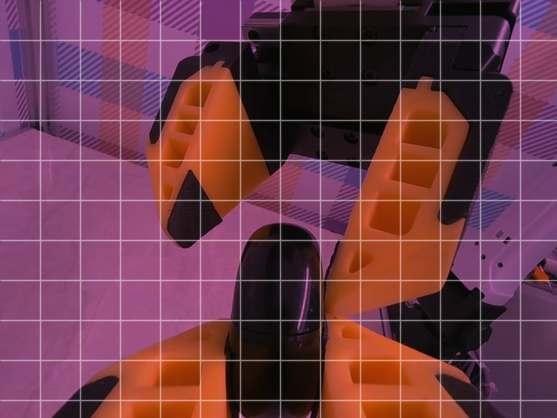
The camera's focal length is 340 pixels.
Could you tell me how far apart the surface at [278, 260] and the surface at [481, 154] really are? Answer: 5.4 centimeters.
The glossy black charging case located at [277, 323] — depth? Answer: 6.5 centimeters.
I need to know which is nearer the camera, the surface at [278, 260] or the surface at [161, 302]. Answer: The surface at [278, 260].
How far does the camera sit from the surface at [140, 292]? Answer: 43.1 centimeters.
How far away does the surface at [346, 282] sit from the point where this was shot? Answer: 8.5 centimeters.
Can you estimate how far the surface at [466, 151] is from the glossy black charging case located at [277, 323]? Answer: 6.0 centimeters.
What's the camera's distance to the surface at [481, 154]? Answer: 7.9 centimeters.
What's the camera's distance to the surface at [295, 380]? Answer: 6.7 centimeters.
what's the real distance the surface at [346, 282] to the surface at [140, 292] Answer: 40.3 centimeters.
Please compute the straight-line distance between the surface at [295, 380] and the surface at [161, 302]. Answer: 39.8 centimeters.
